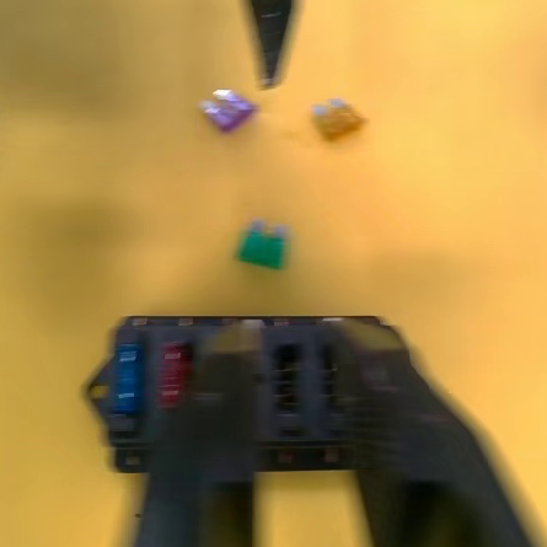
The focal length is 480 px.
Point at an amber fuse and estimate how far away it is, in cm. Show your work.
Location: (333, 123)
Edge pixels: (316, 127), (353, 108)
Size in the image = √((353 − 316)² + (127 − 108)²) = 42 px
Physical size ≈ 1.8 cm
Distance = focal length × physical size ÷ size in the image = 480 × 1.8 ÷ 42 = 20.6 cm
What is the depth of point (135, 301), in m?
0.18
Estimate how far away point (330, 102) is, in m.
0.21
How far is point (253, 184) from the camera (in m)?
0.20
